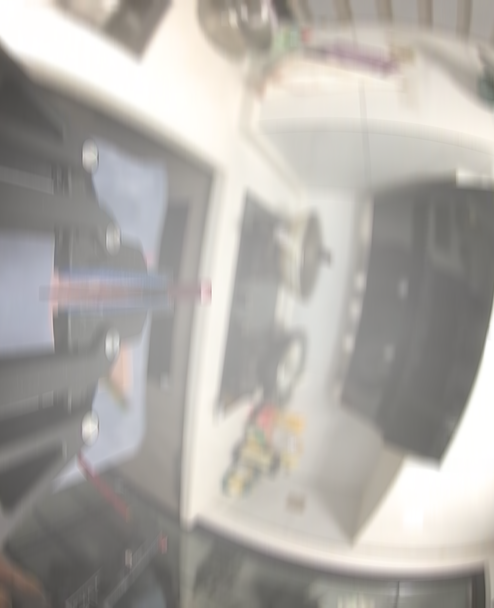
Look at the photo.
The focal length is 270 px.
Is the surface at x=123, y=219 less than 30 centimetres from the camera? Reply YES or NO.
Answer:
NO.
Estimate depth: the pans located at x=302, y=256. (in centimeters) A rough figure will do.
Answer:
83
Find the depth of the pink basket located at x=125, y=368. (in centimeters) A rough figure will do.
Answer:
38
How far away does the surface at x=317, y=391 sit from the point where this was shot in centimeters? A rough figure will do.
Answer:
120
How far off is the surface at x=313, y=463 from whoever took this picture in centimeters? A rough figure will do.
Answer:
121
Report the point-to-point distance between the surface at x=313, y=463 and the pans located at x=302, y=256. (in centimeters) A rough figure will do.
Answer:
107
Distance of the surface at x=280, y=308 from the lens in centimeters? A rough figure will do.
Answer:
123
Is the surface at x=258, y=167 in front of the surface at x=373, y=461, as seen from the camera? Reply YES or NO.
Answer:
YES.
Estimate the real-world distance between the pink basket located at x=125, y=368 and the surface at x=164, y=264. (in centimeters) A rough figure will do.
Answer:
48
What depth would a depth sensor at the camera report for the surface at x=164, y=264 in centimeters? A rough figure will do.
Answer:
80
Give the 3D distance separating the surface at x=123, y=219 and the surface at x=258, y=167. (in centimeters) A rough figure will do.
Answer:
53
